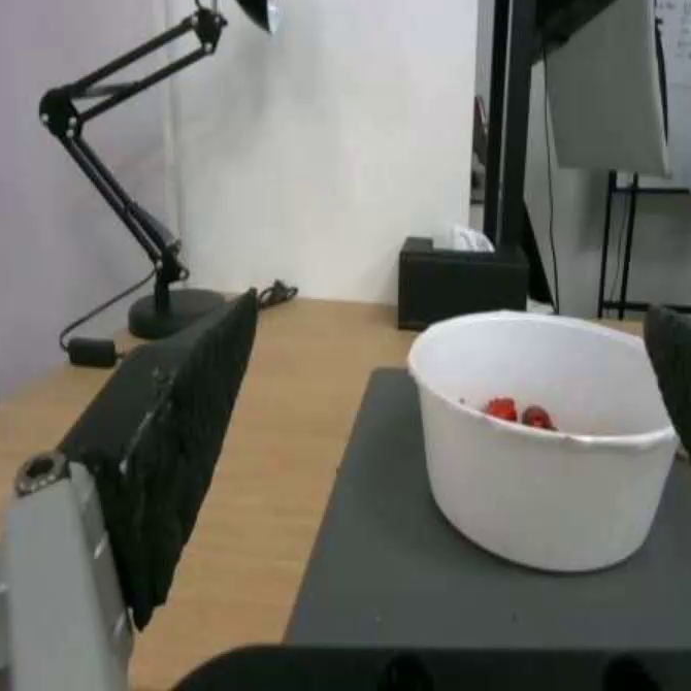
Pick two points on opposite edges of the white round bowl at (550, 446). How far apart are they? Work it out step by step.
Real size: about 21.8 cm
Opposite edges: (526, 313), (573, 570)
Apparent size = sqrt((573 - 526)^2 + (570 - 313)^2) = 261 px
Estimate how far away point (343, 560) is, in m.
0.387
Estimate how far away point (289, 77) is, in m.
0.869
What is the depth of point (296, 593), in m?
0.364
